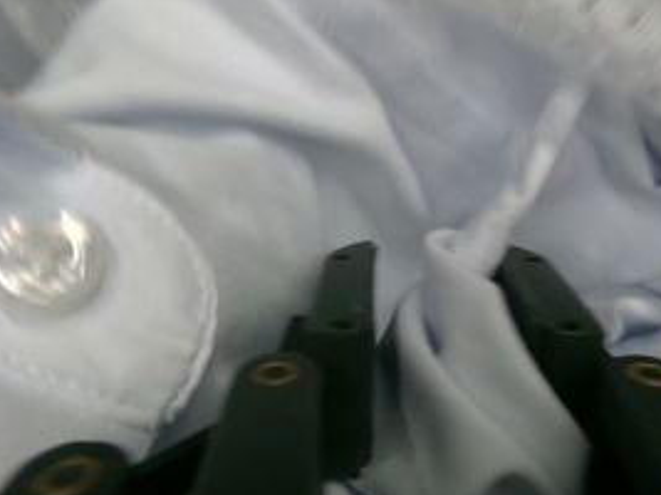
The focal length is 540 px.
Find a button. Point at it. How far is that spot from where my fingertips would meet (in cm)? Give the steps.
Where the fingertips would meet: pixel (427, 300), depth ≈ 11.2 cm
Button: pixel (45, 253), depth ≈ 9.2 cm
Ahead = object depth − fingertip depth = 9.2 − 11.2 = -2.0 cm
Right of the fingertips ≈ -6.7 cm
Down from the fingertips ≈ -0.9 cm
Distance = √(ahead² + right² + down²) = √((-2.0)² + (-6.7)² + (-0.9)²) = 7.0 cm
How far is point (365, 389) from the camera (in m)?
0.074
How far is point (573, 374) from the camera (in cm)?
7.7
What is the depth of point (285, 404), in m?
0.063
